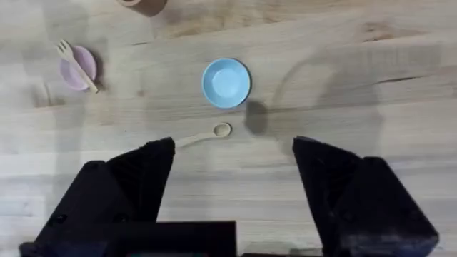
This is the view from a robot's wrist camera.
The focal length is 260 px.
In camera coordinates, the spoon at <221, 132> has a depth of 43.8 centimeters.
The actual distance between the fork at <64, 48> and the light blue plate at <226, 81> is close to 29.9 centimeters.
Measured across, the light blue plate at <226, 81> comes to 7.8 centimeters.
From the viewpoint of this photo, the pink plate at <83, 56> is 46.7 centimeters away.
